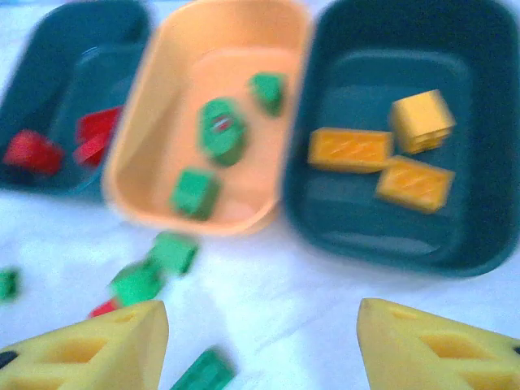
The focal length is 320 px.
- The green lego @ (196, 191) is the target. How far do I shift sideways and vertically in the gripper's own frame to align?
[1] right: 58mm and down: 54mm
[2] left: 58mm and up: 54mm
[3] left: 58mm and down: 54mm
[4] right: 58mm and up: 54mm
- 3
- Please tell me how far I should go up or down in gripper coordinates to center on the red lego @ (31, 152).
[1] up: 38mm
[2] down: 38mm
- 2
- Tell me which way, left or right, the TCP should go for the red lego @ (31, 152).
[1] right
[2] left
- 2
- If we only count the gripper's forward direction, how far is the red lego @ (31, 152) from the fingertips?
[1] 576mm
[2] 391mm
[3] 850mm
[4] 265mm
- 4
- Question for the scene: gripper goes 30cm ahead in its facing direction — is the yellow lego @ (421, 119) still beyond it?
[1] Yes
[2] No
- 2
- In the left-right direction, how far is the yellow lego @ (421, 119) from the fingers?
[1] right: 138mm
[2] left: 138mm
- 1
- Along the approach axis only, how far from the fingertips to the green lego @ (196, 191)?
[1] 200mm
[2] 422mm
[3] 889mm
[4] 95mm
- 1
